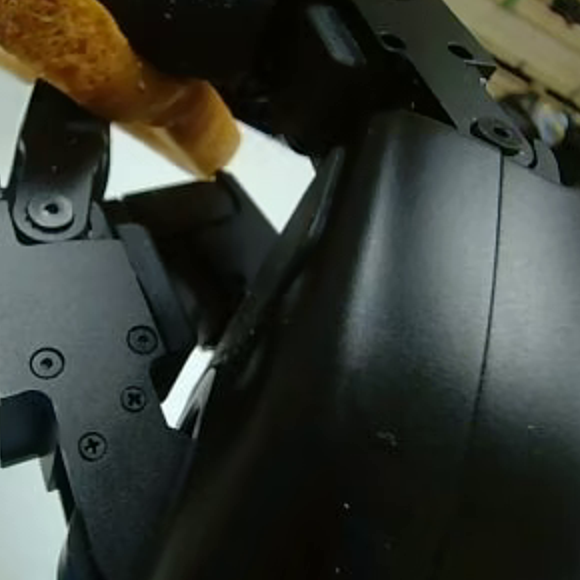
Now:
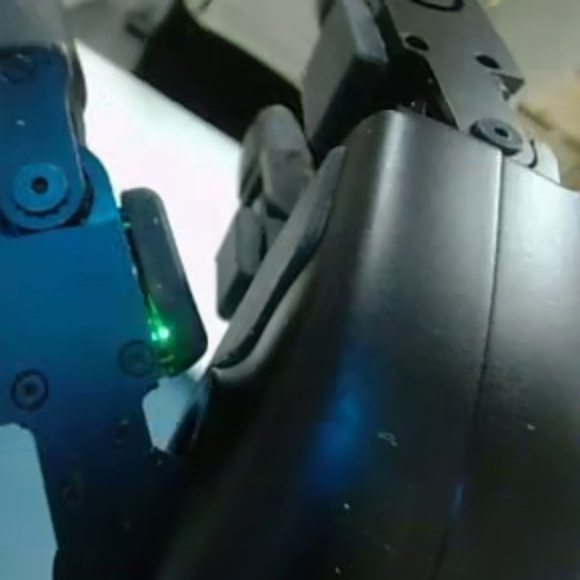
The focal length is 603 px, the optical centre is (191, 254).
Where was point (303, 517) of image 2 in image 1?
on the gripper
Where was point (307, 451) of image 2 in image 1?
on the gripper
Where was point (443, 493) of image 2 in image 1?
on the gripper
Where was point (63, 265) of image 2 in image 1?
moved
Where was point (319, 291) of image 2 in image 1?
on the gripper
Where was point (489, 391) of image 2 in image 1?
on the gripper
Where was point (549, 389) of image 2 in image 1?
on the gripper
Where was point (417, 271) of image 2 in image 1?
on the gripper
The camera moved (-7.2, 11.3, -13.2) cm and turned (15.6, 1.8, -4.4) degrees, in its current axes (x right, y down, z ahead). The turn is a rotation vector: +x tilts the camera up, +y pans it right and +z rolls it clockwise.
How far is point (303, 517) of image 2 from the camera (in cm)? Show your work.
Same point in image 1: it moves with the camera, so can't triangulate
Depth ≈ 5.1 cm
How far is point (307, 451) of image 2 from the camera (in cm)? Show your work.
Same point in image 1: it moves with the camera, so can't triangulate
Depth ≈ 5.3 cm
